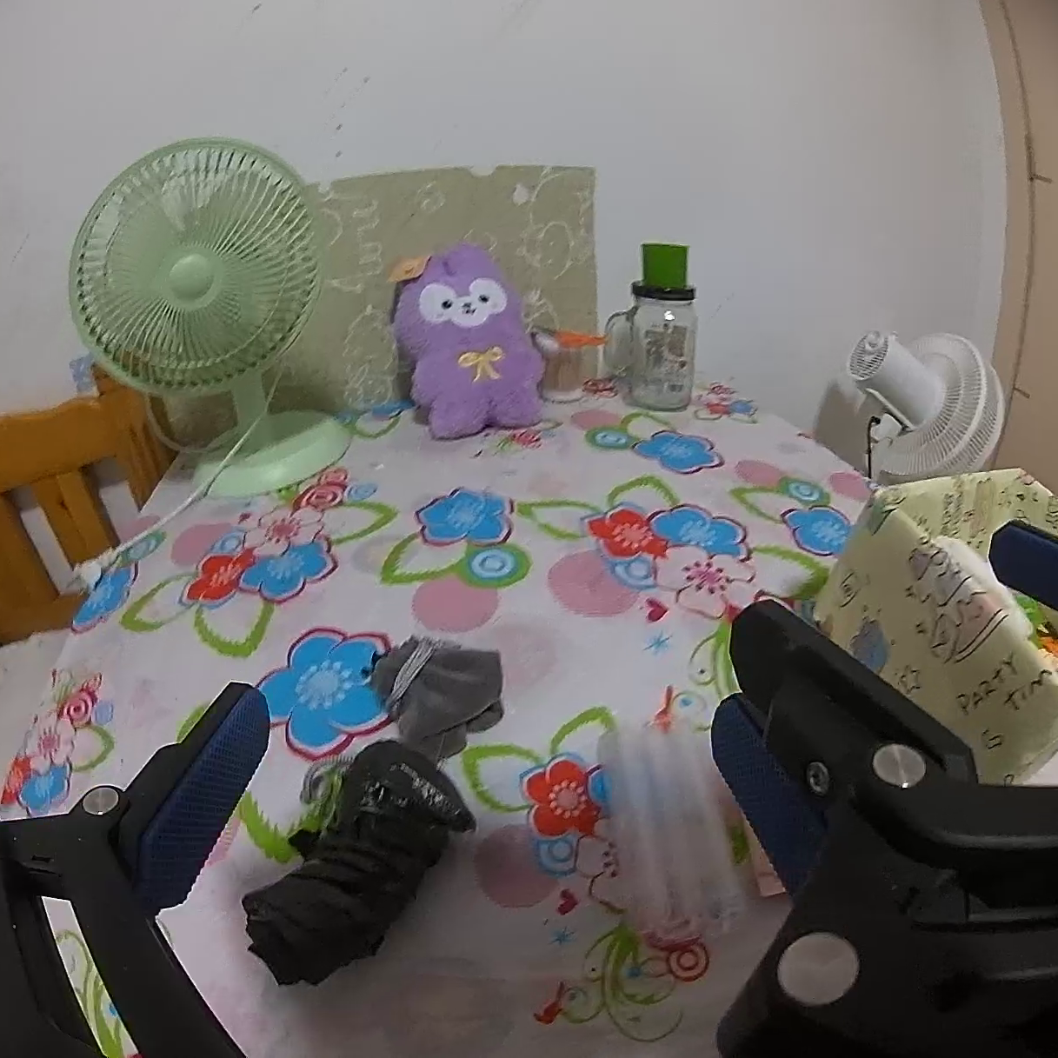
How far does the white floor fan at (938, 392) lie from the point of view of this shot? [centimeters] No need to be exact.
I'd estimate 58cm.

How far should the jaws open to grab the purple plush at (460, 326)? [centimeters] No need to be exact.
Maybe 12cm.

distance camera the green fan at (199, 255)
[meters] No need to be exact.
The green fan at (199, 255) sits about 0.31m away.

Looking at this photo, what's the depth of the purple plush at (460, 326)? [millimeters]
About 507mm.

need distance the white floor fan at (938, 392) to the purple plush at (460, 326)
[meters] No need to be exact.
0.72m or so.

